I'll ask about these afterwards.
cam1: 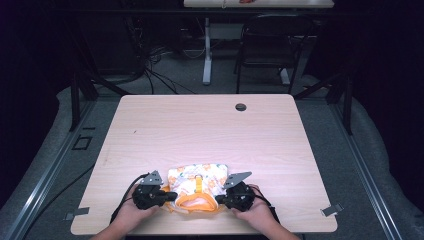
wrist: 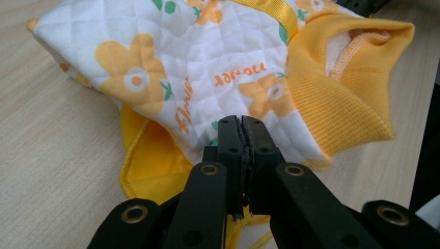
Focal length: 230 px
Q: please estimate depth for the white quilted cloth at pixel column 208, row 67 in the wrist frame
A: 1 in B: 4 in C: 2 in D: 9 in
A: B
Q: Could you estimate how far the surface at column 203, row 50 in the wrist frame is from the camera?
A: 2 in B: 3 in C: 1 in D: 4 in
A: D
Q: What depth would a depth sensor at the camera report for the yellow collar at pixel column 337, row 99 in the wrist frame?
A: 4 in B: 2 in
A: A
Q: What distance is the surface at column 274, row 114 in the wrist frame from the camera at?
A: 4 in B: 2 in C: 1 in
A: A
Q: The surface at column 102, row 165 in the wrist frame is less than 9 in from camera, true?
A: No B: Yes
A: B
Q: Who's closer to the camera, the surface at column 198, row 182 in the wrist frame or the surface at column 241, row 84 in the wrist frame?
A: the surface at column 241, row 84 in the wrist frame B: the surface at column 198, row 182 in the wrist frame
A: B
